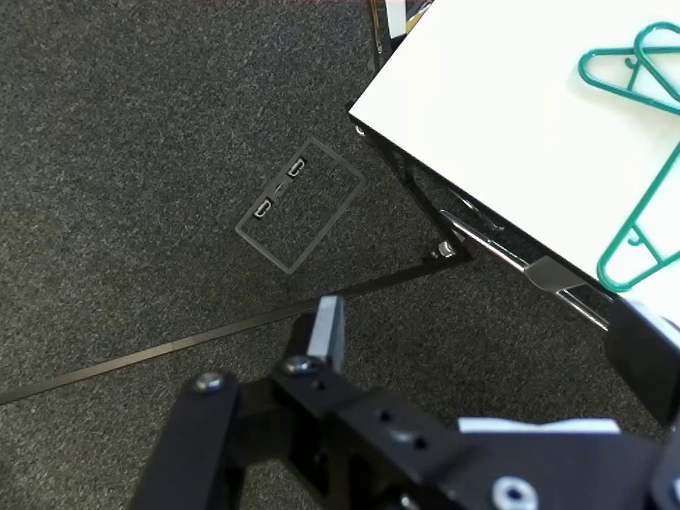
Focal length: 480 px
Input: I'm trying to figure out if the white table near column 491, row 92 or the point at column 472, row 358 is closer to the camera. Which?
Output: I'd say the white table near column 491, row 92.
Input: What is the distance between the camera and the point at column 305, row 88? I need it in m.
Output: Around 1.40 m.
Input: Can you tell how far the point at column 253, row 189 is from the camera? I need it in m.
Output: The camera is 1.38 m from the point at column 253, row 189.
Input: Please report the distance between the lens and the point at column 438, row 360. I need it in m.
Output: Somewhere near 1.22 m.
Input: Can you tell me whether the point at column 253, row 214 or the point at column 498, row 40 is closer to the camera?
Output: The point at column 498, row 40 is closer to the camera.
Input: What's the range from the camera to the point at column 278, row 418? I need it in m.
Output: The camera is 0.11 m from the point at column 278, row 418.
